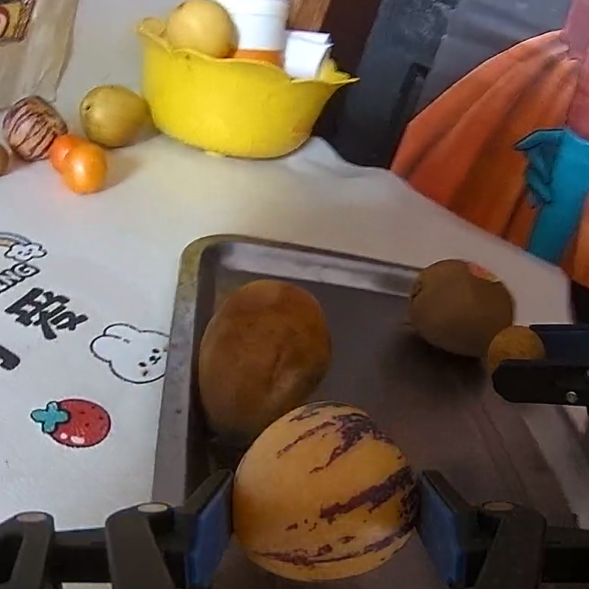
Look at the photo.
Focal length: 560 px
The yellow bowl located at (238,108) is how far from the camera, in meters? 0.428 meters
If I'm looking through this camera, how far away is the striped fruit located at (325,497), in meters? 0.131 meters
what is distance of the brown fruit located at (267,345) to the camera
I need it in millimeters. 203 millimeters
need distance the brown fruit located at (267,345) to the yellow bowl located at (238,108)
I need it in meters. 0.304 meters
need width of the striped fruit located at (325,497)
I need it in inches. 1.9 inches
